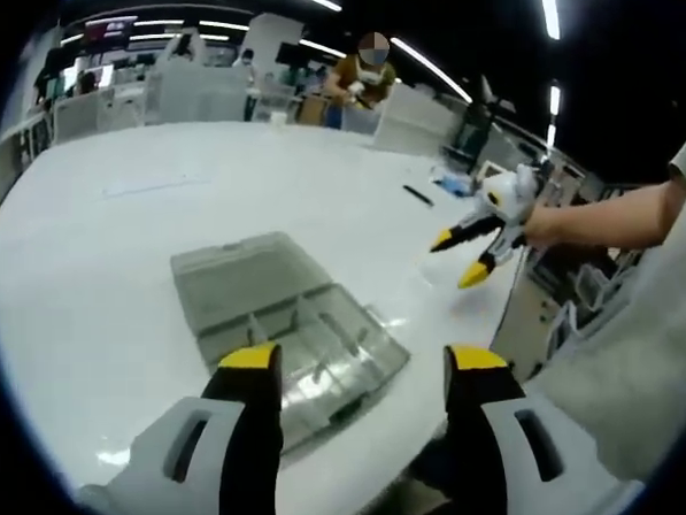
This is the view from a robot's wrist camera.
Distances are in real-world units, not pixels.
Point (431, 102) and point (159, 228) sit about 56.6 in from each other.
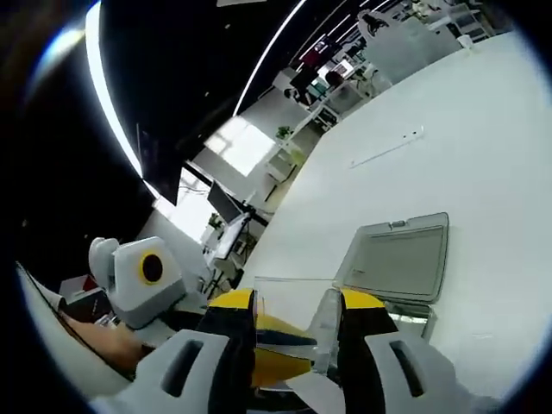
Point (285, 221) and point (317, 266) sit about 14.4 in from each other.
